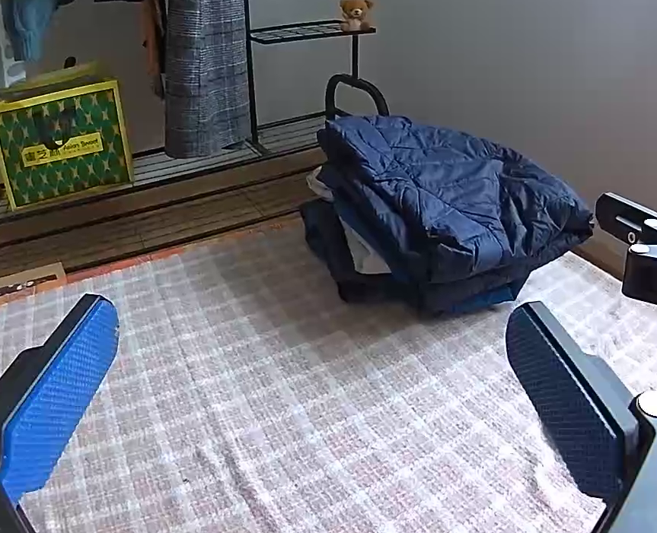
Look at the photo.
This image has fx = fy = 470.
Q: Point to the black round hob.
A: The camera can't see the black round hob from here.
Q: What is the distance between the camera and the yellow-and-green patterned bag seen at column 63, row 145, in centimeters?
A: That's 95.7 cm.
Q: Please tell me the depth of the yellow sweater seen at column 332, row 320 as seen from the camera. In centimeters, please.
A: There isn't a yellow sweater in this view.
